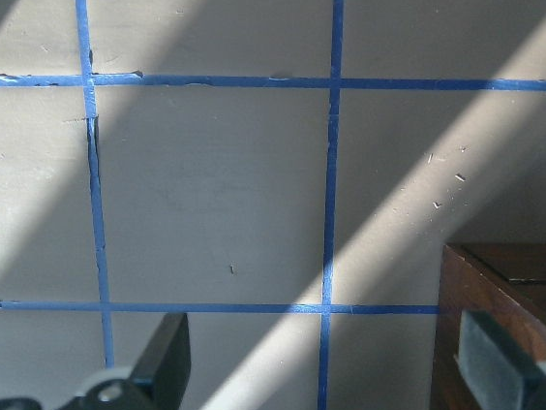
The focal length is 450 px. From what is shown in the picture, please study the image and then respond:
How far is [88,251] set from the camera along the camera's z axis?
0.475m

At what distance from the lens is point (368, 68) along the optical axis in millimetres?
428

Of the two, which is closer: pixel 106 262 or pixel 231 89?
pixel 231 89

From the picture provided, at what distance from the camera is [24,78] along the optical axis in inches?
17.25

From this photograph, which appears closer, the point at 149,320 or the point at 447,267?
the point at 447,267

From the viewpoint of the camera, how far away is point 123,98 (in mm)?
440

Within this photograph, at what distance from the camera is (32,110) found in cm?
44.4

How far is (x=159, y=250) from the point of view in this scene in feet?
1.551

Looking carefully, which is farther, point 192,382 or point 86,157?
point 192,382

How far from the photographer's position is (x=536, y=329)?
299 mm

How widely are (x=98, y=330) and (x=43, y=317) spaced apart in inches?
2.33

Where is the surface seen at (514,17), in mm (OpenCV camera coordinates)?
(226, -175, 414)

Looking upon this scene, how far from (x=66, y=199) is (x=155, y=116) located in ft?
0.408

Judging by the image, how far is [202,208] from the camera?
0.462m

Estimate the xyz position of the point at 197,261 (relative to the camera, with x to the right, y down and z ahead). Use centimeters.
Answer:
(-7.8, 5.8, 47.4)

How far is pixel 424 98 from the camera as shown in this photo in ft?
1.418

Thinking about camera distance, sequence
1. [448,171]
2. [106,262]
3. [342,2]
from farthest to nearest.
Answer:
[106,262]
[448,171]
[342,2]

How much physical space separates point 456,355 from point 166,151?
34.4cm

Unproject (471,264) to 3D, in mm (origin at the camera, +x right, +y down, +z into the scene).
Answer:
(178, 53, 398)

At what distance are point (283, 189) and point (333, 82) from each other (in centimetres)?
11.4

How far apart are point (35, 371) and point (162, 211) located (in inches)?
9.26

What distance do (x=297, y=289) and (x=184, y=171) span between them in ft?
0.556

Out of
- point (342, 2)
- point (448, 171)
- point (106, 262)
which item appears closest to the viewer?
point (342, 2)
